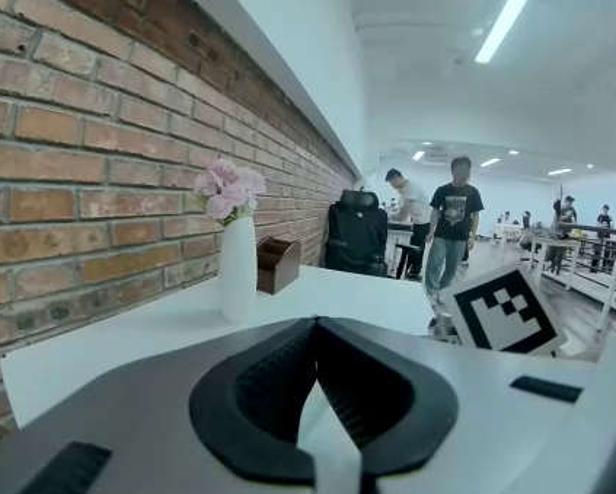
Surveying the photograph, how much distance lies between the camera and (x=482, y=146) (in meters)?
2.557

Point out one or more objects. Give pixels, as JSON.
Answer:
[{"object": "brick wall", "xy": [28, 142]}]

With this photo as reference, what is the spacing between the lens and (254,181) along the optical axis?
395 millimetres

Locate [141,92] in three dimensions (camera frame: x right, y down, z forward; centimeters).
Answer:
(-32.8, -28.7, 30.1)

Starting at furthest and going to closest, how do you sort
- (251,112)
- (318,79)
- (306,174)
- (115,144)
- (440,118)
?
(440,118) > (306,174) > (318,79) > (251,112) > (115,144)

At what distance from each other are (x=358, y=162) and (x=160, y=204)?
2.331 m

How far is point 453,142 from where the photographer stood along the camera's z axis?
8.596ft

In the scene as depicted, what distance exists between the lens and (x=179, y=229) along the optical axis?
18.92 inches

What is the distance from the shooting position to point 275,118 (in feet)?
2.627

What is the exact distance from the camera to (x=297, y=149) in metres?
1.060

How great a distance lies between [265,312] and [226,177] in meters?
0.288

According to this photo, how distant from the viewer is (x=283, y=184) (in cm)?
97.4

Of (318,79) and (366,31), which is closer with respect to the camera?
(318,79)

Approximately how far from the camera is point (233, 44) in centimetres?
46.7

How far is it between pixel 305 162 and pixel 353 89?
1056 millimetres

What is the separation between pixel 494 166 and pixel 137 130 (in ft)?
17.353

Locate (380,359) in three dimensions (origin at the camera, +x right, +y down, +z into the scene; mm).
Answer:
(25, 40, 72)

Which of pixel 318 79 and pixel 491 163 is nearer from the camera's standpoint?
pixel 318 79
